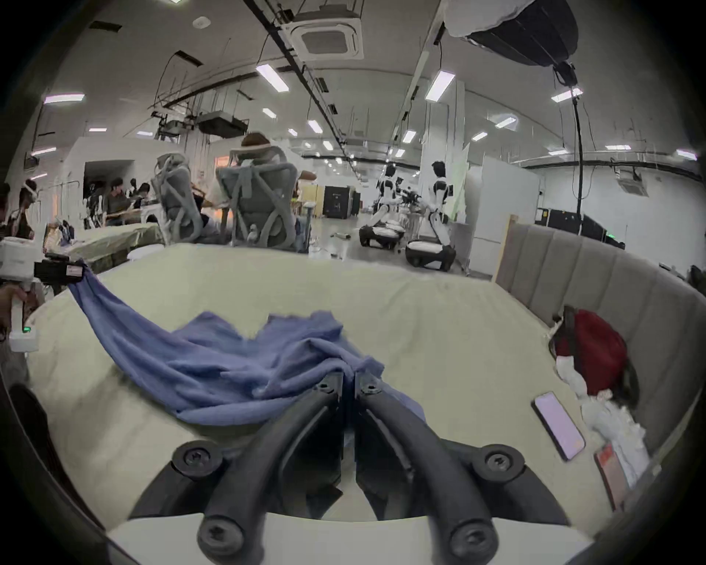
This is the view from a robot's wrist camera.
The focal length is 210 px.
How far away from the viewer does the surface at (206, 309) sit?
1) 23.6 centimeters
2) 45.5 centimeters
2
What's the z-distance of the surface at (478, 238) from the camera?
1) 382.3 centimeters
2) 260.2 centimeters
2
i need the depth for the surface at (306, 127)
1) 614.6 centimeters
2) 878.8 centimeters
1
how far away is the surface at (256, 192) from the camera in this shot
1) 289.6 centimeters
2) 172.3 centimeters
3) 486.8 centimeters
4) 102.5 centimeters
4
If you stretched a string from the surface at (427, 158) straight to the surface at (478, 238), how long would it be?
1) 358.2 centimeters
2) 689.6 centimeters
1
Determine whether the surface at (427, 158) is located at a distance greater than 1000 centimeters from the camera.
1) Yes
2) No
2
